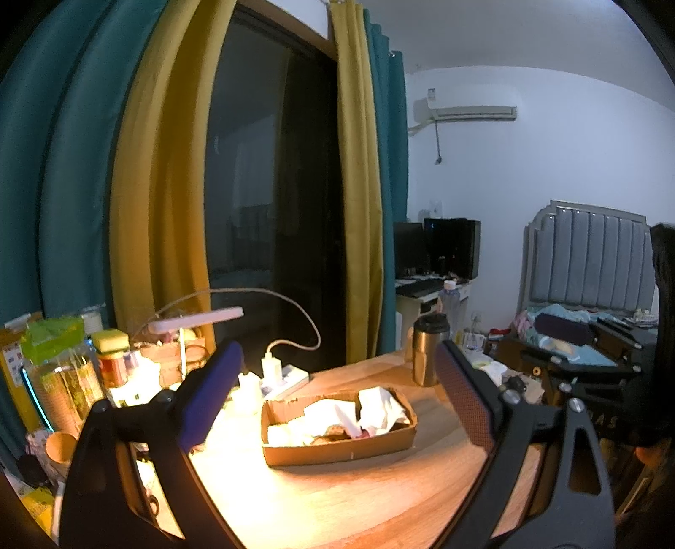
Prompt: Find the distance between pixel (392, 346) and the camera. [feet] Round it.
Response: 4

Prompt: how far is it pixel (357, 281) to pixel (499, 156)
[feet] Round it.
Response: 6

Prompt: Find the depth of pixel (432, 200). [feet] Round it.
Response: 7

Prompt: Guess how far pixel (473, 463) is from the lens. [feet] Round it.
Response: 1

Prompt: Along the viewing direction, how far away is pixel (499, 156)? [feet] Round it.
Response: 6

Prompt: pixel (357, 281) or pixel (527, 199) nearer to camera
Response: pixel (357, 281)

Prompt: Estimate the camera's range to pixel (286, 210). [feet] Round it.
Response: 4

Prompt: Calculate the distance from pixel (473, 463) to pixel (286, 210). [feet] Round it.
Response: 4

